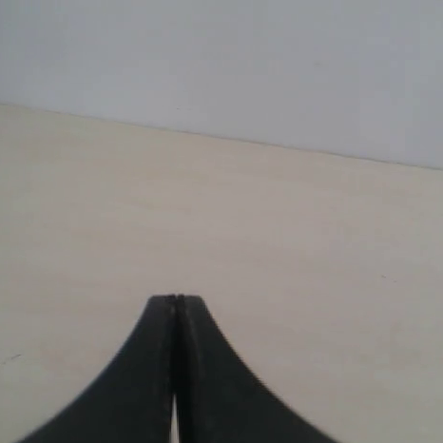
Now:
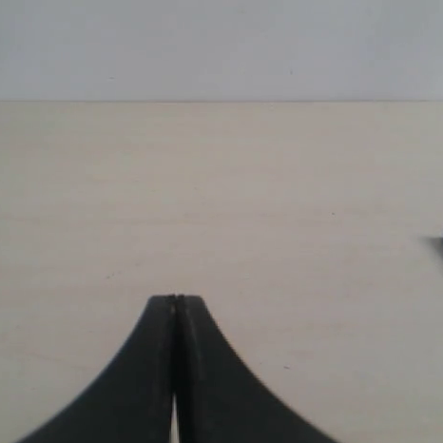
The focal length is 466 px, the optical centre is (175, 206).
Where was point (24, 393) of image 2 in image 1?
[63, 403]
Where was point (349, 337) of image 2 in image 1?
[392, 405]
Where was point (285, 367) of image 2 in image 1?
[323, 425]
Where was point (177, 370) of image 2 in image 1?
on the gripper
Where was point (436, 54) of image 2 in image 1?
out of view
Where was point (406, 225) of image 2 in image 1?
out of view
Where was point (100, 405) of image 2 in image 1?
on the gripper
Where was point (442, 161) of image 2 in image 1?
out of view
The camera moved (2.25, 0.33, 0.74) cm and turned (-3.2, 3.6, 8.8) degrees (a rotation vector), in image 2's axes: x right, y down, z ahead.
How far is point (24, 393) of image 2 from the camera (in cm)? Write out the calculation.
Same point in image 1: (63, 403)
Lens distortion: small
With the camera's turn undone = (63, 403) rotated by (3.2, -3.6, -8.8) degrees = (64, 393)
Shift in x = 64 − 24 = 40 px
Pixels from centre = 64 − 175 = -111 px
Depth = (focal length × move right − pixels from centre × move ahead) ÷ shift = (466 × 2.25 − (-111) × 0.74) ÷ 40 = (1048.5 − (-82.14)) ÷ 40 = 1130.64 ÷ 40 = 28.3 cm
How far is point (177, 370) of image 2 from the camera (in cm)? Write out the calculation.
Same point in image 1: it moves with the camera, so can't triangulate
Depth by eye ≈ 9.9 cm
